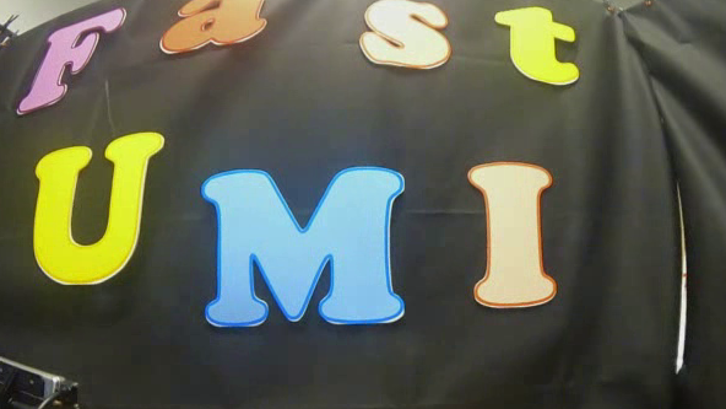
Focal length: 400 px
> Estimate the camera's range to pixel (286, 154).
66.2 centimeters
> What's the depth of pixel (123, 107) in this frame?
66.0 centimeters
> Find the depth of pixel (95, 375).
55.2 centimeters
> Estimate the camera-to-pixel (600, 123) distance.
70.5 centimeters
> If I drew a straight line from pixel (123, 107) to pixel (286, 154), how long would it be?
37.8 centimeters
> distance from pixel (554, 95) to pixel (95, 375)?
109.9 centimeters
